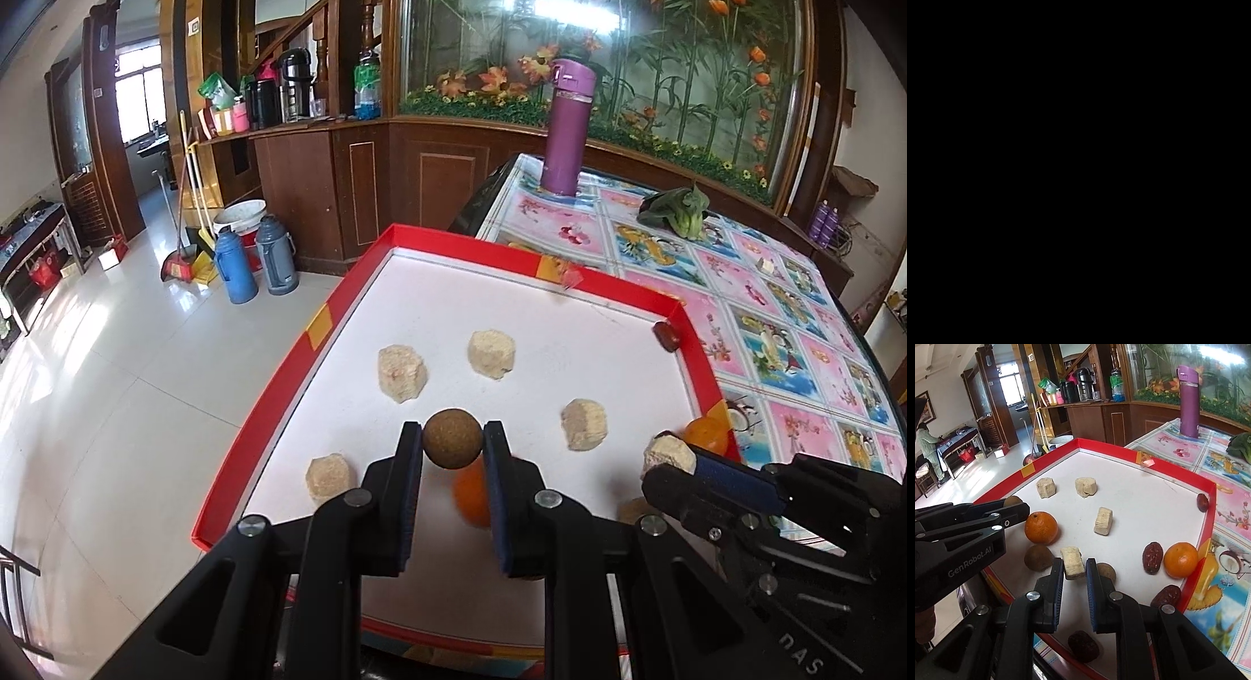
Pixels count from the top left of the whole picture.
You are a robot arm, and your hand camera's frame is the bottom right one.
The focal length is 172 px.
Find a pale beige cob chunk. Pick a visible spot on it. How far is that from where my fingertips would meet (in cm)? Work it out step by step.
Where the fingertips would meet: at (1076, 566), depth ≈ 12.9 cm
Pale beige cob chunk: at (1073, 562), depth ≈ 11.8 cm
Ahead = object depth - fingertip depth = 11.8 - 12.9 = -1.1 cm
Right of the fingertips ≈ -0.2 cm
Down from the fingertips ≈ -0.5 cm
Straight-line distance = √(ahead² + right² + down²) = √((-1.1)² + (-0.2)² + (-0.5)²) = 1.2 cm
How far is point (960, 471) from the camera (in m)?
2.983
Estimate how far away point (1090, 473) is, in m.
0.262
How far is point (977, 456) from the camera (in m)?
3.215
